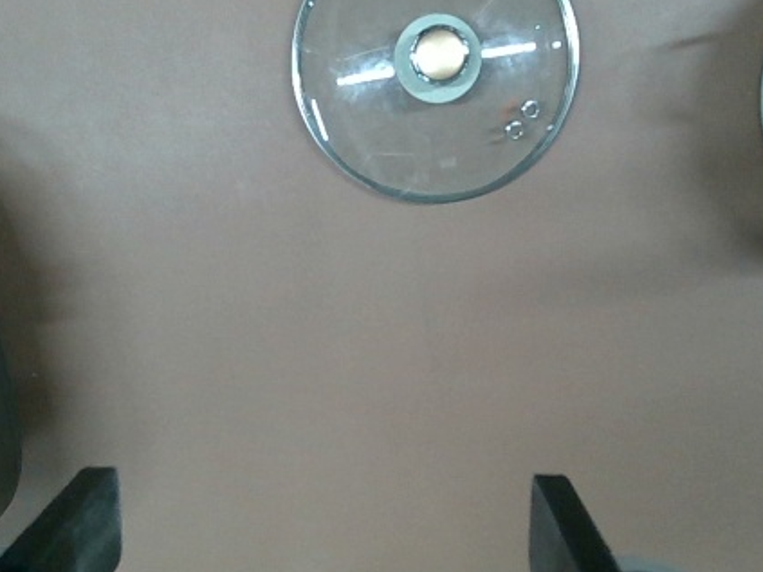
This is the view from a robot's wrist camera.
Operator: on the wrist cam picture how far up or down is the lid at (433,42) from where the fingers aim
[A] up 189 millimetres [B] down 189 millimetres
Robot: A
Operator: How far should I advance the hand so its fingertips are level with the lid at (433,42)?
[A] 1088 millimetres [B] 662 millimetres [C] 403 millimetres
Robot: C
Operator: How far should you strafe to line up with the lid at (433,42)?
[A] right 60 millimetres [B] left 60 millimetres
Robot: A
